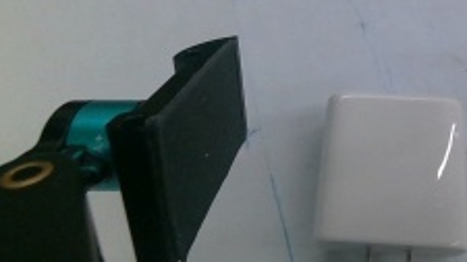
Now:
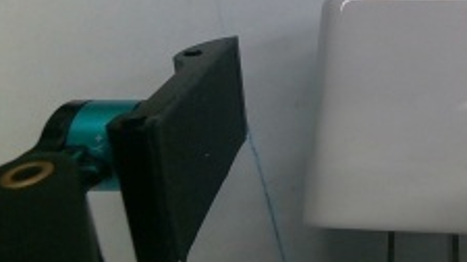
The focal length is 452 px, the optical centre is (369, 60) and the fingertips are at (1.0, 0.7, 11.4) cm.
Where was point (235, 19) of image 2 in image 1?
[264, 103]
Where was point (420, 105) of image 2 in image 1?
[388, 166]
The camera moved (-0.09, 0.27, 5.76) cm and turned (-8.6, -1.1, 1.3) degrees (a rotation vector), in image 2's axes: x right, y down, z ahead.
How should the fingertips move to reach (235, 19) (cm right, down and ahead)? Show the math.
In image 1: (264, 103)
Lens distortion: small
Without the rotation = (264, 103) rotated by (8.6, 1.1, -1.3) degrees = (274, 37)
Disparity in x = 274 - 235 = 39 px
Pixels from centre = 274 - 369 = -95 px
Depth = (focal length * move right - pixels from centre * move ahead) / disparity = (452 * (-0.09) - (-95) * 5.76) / 39 = (-40.68 - (-547.2)) / 39 = 506.52 / 39 = 13.0 cm
Right of the camera = (x - centre x) * depth / focal length = (235 - 369) * 13.0 / 452 = -3.9 cm
Down from the camera = (y - centre y) * depth / focal length = (19 - 60) * 13.0 / 452 = -1.2 cm
Offset = (right, down, depth) - fingertips = (-3.9, -1.2, 13.0) - (1.0, 0.7, 11.4) = (-4.9, -1.9, 1.6) cm
If I closed now, would that point be between the fingertips? no
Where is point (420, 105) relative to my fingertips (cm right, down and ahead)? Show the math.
In image 1: (388, 166)
Lens distortion: small
Without the rotation = (388, 166) rotated by (8.6, 1.1, -1.3) degrees = (398, 96)
Disparity in x = 398 - 420 = -22 px
Pixels from centre = 398 - 369 = 29 px
Depth = (focal length * move right - pixels from centre * move ahead) / disparity = (452 * (-0.09) - 29 * 5.76) / (-22) = (-40.68 - 167.04) / (-22) = -207.72 / (-22) = 9.4 cm
Right of the camera = (x - centre x) * depth / focal length = (420 - 369) * 9.4 / 452 = 1.1 cm
Down from the camera = (y - centre y) * depth / focal length = (105 - 60) * 9.4 / 452 = 0.9 cm
Offset = (right, down, depth) - fingertips = (1.1, 0.9, 9.4) - (1.0, 0.7, 11.4) = (0.1, 0.2, -2.0) cm
If I closed now, would that point be between the fingertips? yes
